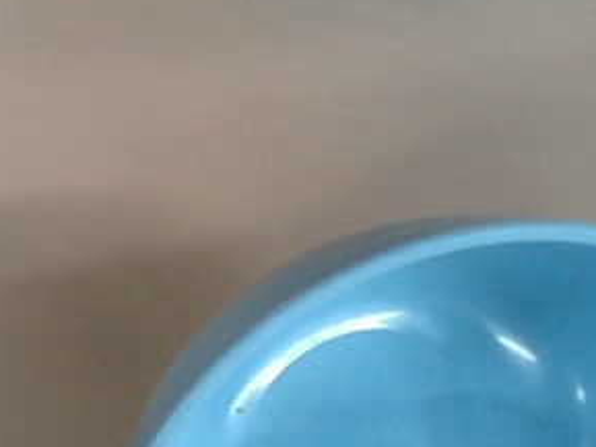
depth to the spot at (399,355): 198 mm
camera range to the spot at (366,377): 198 mm
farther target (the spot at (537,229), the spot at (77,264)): The spot at (77,264)
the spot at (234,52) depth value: 254 mm
